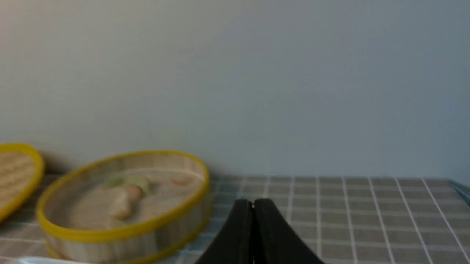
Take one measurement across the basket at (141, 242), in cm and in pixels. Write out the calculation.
Physical size ≈ 25.6 cm
Opposite edges: (37, 216), (210, 201)
Size in pixels = √((210 - 37)² + (216 - 201)²) = 174 px
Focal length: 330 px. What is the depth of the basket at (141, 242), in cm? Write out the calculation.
Distance = focal length · physical size / size in pixels = 330 · 25.6 / 174 = 48.6 cm
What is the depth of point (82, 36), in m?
0.602
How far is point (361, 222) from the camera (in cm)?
51.8
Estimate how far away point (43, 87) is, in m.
0.664
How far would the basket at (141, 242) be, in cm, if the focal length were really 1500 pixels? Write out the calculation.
Distance = focal length · physical size / size in pixels = 1500 · 25.6 / 174 = 220.7 cm
